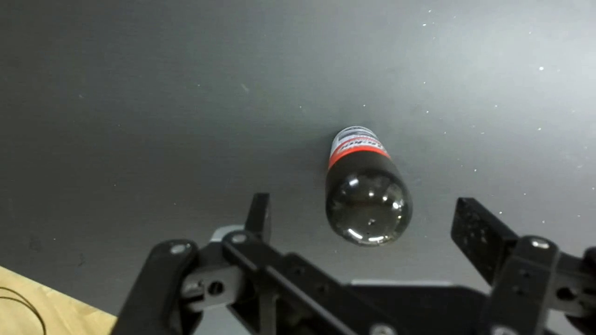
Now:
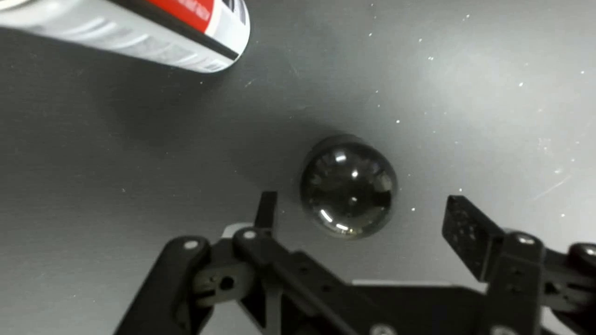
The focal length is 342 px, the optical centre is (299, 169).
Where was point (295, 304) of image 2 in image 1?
on the gripper
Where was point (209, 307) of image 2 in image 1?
on the gripper
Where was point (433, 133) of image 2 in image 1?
[497, 169]
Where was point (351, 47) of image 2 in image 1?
[436, 142]
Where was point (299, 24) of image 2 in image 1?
[405, 141]
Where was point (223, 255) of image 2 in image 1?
on the gripper
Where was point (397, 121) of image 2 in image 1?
[475, 170]
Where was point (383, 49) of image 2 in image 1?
[454, 137]
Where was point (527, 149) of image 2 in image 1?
[556, 160]
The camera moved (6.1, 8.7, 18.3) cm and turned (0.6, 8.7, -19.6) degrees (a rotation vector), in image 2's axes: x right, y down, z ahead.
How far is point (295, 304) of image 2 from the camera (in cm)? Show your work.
Match in image 1: it moves with the camera, so can't triangulate
Depth by eye ~ 8.7 cm
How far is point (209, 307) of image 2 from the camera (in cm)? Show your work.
Match in image 1: it moves with the camera, so can't triangulate
Depth by eye ~ 11.4 cm
